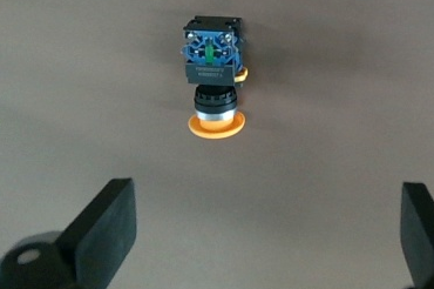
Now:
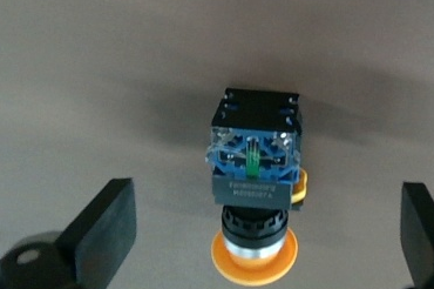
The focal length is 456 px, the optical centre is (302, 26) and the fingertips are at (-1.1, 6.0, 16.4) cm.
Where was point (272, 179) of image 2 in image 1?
[221, 64]
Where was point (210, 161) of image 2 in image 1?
[184, 54]
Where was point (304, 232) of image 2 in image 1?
[252, 117]
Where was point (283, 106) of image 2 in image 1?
[229, 22]
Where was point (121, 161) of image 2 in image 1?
[121, 75]
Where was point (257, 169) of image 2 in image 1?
[212, 58]
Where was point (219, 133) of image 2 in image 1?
[188, 35]
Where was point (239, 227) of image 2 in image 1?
[203, 99]
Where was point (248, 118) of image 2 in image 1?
[206, 26]
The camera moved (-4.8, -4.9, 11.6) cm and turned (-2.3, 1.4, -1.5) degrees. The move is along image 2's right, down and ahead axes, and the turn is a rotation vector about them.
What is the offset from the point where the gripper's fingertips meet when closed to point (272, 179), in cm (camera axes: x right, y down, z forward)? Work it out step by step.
Match in image 1: (221, 64)
Lens distortion: small
Corrected for the turn = (221, 64) rotated by (2.3, -1.4, 1.5) degrees = (209, 43)
Shift in y = 43 - 179 = -136 px
Pixels from centre = 43 - 26 = 17 px
Depth = (focal length * move down - pixels from centre * move ahead) / shift = (456 * (-4.9) - 17 * 11.6) / (-136) = (-2234.4 - 197.2) / (-136) = -2431.6 / (-136) = 17.9 cm
Right of the camera = (x - centre x) * depth / focal length = (272 - 302) * 17.9 / 456 = -1.2 cm
Down from the camera = (y - centre y) * depth / focal length = (179 - 26) * 17.9 / 456 = 6.0 cm
Offset = (right, down, depth) - fingertips = (-1.2, 6.0, 17.9) - (-1.1, 6.0, 16.4) = (-0.1, 0.0, 1.5) cm
Is that point where the fingertips would close? no
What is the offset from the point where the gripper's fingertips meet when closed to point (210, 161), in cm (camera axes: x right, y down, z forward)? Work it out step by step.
Match in image 1: (184, 54)
Lens distortion: small
Corrected for the turn = (184, 54) rotated by (2.3, -1.4, 1.5) degrees = (172, 33)
Shift in y = 33 - 161 = -128 px
Pixels from centre = 33 - 26 = 7 px
Depth = (focal length * move down - pixels from centre * move ahead) / shift = (456 * (-4.9) - 7 * 11.6) / (-128) = (-2234.4 - 81.2) / (-128) = -2315.6 / (-128) = 18.1 cm
Right of the camera = (x - centre x) * depth / focal length = (210 - 302) * 18.1 / 456 = -3.7 cm
Down from the camera = (y - centre y) * depth / focal length = (161 - 26) * 18.1 / 456 = 5.4 cm
Offset = (right, down, depth) - fingertips = (-3.7, 5.4, 18.1) - (-1.1, 6.0, 16.4) = (-2.6, -0.6, 1.7) cm
Is that point where the fingertips would close? no
